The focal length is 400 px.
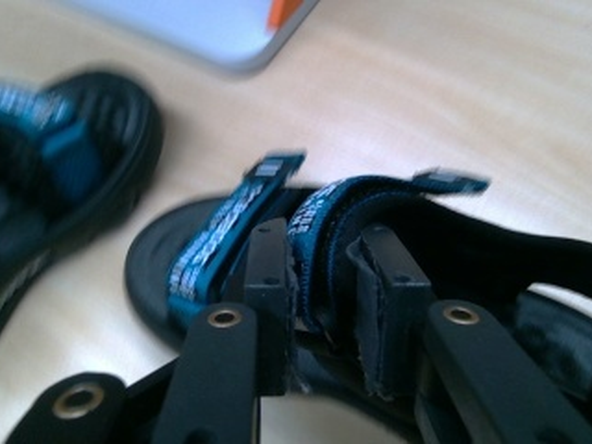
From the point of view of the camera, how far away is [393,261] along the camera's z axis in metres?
0.078

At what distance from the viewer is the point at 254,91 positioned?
229 mm

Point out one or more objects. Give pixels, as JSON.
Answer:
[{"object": "blue straps", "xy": [320, 243]}]

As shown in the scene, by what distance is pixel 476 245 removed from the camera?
0.362 feet

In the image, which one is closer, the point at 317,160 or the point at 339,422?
the point at 339,422

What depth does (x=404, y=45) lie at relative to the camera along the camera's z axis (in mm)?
239

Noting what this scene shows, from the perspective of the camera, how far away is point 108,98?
0.200 metres

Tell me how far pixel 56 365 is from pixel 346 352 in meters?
0.146

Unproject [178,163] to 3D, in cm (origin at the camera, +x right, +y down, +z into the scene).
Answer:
(-6.2, -3.1, 21.2)

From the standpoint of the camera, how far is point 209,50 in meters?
0.239

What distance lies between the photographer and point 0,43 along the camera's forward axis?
9.93 inches

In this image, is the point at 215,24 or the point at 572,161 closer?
the point at 572,161

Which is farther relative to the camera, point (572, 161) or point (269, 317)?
point (572, 161)

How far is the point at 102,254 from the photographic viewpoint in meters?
0.192

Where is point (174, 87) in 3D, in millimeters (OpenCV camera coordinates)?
(-71, -78, 232)

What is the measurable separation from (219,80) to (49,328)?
157mm

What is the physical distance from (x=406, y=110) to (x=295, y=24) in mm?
89

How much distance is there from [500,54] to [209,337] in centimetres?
24.5
